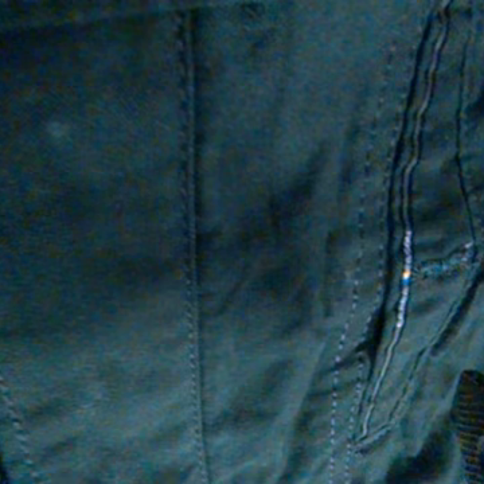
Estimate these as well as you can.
(1) lateral delta fingertips to the dark garment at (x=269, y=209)
Solution: 0.7cm to the right.
(2) As seen by the hand camera, should the hand move up or down to line up on the dark garment?
a. up
b. down
Solution: a.
(3) how far in front of the tool tip is the dark garment, along the approach
a. 3.1cm
b. 1.8cm
c. 5.5cm
d. 1.0cm
Solution: a.
